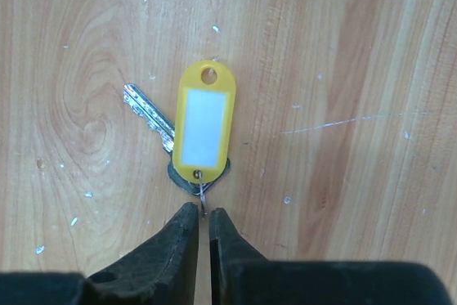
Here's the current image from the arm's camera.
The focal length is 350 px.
Considering only straight-line distance, is the yellow tag at (203, 127) more than 2.3 inches from the gripper's fingertips? Answer yes or no. No
Which way must the silver key at (148, 117) move, left or right in the image, to line up with the gripper? Right
Would the fingertips stop short of being level with the silver key at (148, 117) if the gripper moved 0.6 inches the way it points? Answer yes or no. Yes
